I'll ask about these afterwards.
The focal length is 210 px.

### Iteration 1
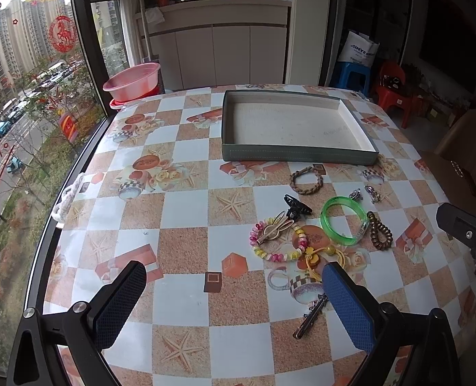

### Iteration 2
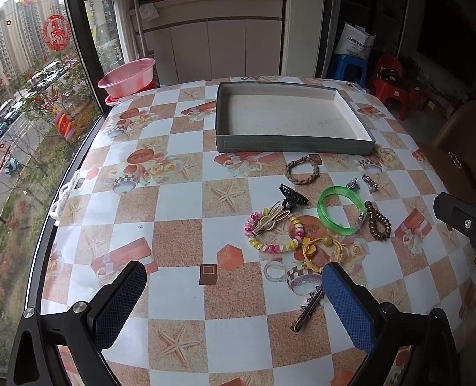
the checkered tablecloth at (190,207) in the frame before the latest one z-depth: 0.29 m.
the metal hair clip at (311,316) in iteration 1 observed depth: 0.19 m.
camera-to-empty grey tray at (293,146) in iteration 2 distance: 0.33 m.
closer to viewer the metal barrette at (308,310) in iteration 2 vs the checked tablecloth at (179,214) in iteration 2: The metal barrette.
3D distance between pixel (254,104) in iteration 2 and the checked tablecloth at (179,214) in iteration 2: 0.30 m.
